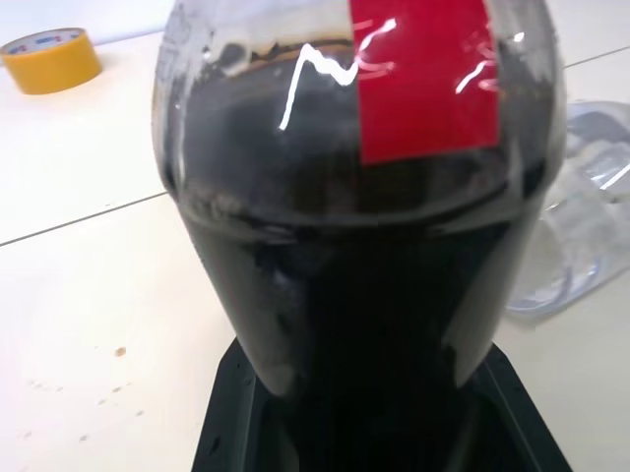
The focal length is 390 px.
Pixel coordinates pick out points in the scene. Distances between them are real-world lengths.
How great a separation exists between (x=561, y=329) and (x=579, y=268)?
3.5 cm

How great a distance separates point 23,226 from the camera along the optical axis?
0.230m

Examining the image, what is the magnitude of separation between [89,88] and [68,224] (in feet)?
0.789

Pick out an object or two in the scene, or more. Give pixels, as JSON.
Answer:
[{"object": "dark drink", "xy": [363, 275]}]

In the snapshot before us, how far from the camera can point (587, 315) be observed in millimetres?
153

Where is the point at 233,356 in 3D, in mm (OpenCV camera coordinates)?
(-15, 21, 71)

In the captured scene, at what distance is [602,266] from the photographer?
168mm

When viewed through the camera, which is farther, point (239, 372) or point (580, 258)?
point (580, 258)

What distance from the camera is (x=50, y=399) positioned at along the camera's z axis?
149 mm

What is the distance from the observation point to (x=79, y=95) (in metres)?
0.382

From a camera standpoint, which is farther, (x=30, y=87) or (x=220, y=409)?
(x=30, y=87)

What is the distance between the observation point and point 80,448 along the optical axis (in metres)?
0.135

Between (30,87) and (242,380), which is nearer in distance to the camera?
(242,380)

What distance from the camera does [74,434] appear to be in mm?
139

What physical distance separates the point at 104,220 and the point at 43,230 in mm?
37

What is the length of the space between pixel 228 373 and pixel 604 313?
0.156 m

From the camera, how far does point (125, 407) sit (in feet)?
0.473

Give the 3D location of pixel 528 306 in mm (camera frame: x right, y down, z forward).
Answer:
(88, 27, 158)
